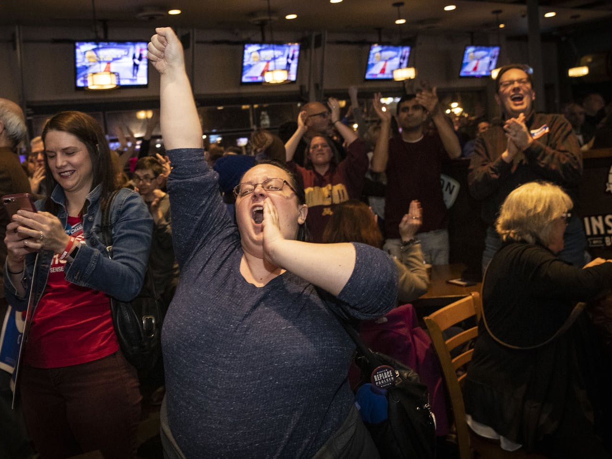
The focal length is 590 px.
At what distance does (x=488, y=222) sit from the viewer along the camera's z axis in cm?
352

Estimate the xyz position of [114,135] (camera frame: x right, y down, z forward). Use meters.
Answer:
(-3.09, -1.52, 9.37)

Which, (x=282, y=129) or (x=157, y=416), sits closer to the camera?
(x=157, y=416)

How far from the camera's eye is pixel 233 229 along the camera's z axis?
1710 mm

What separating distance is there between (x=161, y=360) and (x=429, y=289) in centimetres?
157

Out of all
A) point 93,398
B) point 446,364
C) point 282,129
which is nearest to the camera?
point 93,398

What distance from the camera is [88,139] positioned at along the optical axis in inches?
79.9

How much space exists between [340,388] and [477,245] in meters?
3.32

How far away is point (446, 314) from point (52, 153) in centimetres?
163

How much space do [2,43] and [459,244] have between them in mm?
7537

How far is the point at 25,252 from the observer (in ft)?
5.91

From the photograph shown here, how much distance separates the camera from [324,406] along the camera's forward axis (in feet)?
4.69

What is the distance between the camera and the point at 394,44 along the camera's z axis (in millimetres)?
11487

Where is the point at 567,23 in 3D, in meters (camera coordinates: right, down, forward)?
(5.49, -4.34, 12.40)

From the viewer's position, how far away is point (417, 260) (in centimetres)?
290

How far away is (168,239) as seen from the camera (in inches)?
159

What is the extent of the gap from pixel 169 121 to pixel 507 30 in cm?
1271

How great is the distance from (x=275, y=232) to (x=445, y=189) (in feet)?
11.7

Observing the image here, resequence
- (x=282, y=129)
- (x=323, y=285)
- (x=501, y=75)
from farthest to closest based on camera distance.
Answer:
(x=282, y=129)
(x=501, y=75)
(x=323, y=285)

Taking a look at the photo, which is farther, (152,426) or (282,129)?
(282,129)

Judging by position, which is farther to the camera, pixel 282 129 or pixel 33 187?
pixel 282 129

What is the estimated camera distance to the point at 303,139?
4.88 meters

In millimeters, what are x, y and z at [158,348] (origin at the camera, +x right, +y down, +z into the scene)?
(-510, 412, 2010)
